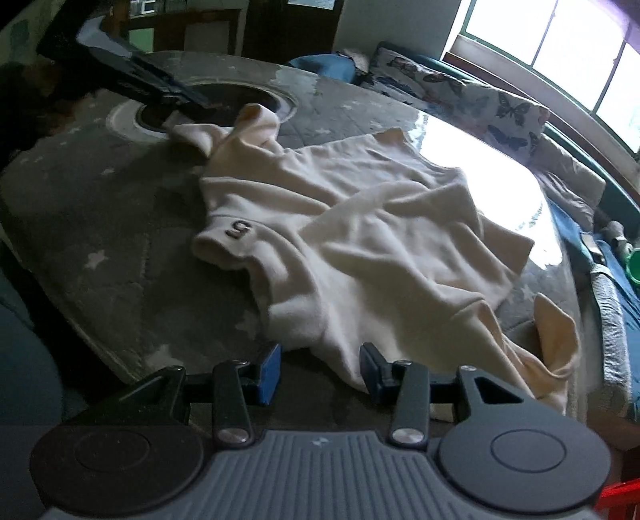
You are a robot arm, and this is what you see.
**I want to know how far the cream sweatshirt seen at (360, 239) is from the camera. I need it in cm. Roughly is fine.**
25 centimeters

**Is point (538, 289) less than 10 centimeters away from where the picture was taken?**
No

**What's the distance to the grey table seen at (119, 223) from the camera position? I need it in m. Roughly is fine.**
0.22 meters

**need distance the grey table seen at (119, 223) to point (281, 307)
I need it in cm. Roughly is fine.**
17 centimeters

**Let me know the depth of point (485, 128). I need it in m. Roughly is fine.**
1.41 meters

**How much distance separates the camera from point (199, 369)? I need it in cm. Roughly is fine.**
16 centimeters

